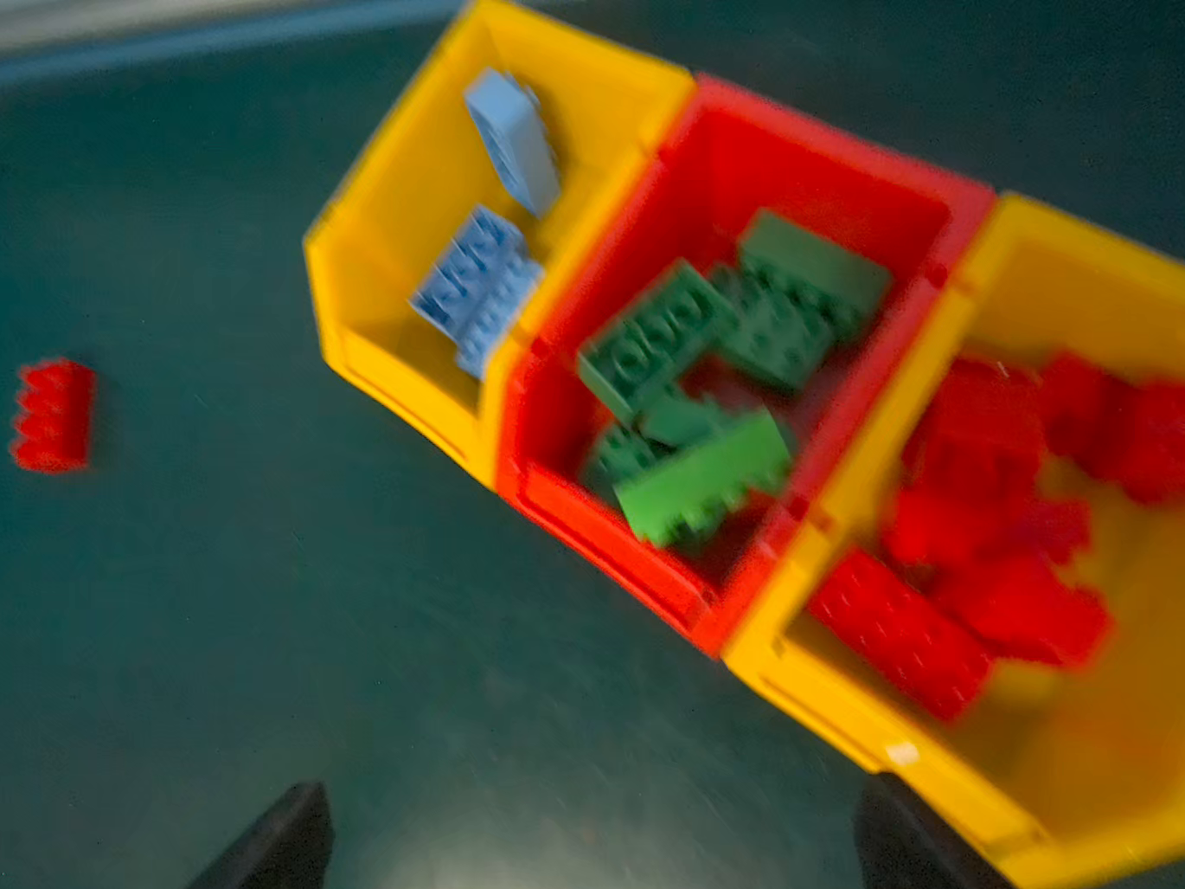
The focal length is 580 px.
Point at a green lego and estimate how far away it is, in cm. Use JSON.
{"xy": [645, 348], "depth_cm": 24.6}
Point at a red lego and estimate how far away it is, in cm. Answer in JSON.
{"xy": [57, 398], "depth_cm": 36.8}
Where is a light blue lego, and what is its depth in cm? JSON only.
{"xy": [501, 102], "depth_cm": 27.0}
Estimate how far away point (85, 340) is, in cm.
40.2
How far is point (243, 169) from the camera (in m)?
0.398
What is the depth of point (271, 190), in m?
0.388
